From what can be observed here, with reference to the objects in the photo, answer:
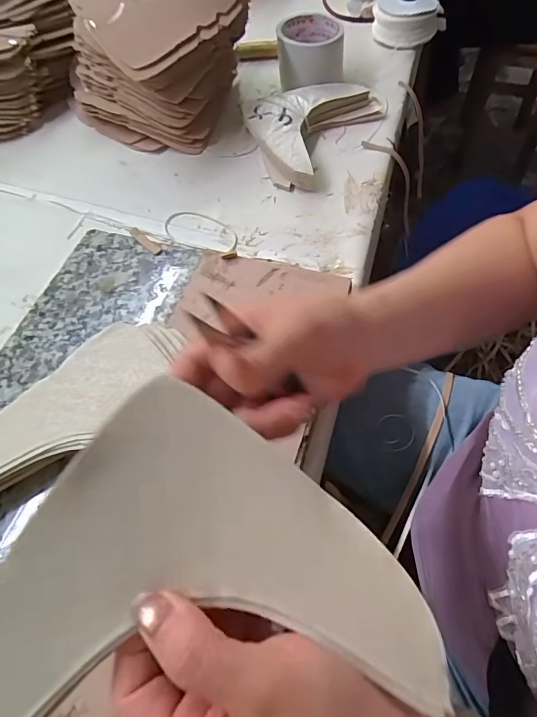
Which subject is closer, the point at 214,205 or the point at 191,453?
the point at 191,453

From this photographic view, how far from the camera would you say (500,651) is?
0.278 meters

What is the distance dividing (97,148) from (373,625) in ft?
2.066

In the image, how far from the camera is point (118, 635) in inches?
7.01

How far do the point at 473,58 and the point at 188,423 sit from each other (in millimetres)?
2257

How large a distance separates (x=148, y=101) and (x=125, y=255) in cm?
22.7

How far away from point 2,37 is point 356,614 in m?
0.705

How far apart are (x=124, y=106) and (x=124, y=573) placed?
55.8 cm

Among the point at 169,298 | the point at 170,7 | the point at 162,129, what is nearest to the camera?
the point at 169,298

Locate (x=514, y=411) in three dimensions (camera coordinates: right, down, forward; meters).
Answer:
(0.132, 0.028, 0.218)

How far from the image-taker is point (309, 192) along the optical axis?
504 millimetres

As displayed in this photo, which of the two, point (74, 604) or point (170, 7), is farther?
point (170, 7)

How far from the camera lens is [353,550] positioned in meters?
0.192

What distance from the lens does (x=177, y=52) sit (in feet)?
1.577

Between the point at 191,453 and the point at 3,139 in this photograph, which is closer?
the point at 191,453

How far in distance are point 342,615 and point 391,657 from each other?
25 millimetres

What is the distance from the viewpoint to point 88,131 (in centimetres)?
61.7

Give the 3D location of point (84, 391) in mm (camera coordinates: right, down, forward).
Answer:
(-137, 24, 348)

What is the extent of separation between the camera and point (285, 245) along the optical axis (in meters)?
0.470

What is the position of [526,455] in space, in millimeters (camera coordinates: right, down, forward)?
(128, 48, 201)

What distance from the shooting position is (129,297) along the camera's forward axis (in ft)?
1.379

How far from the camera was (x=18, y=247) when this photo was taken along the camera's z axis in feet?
1.678

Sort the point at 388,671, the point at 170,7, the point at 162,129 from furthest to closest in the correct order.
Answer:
the point at 162,129
the point at 170,7
the point at 388,671
